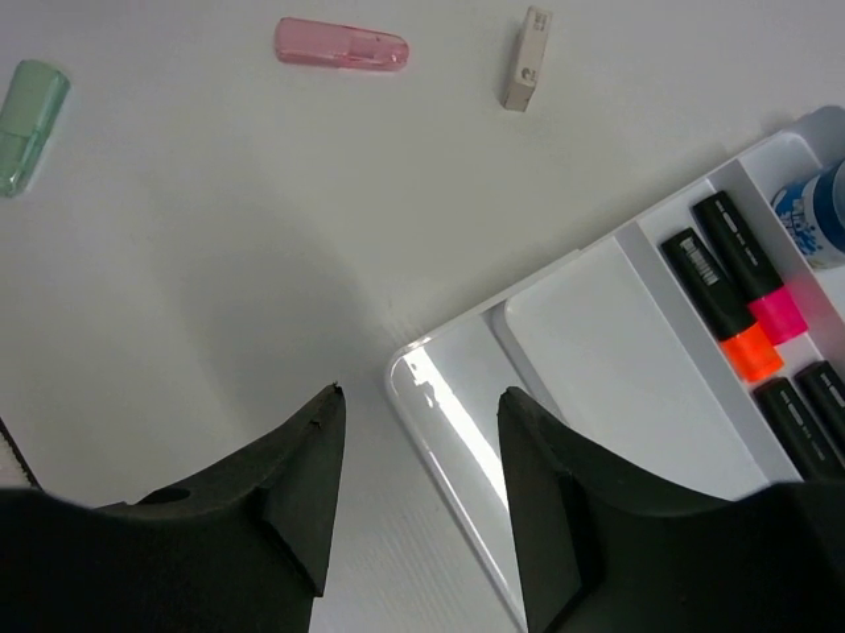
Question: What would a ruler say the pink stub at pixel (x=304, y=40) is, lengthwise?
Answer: 8.4 centimetres

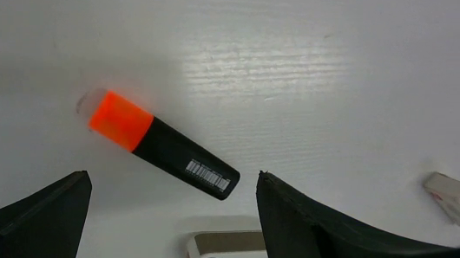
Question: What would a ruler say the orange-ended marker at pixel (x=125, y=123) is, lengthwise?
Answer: 10.3 centimetres

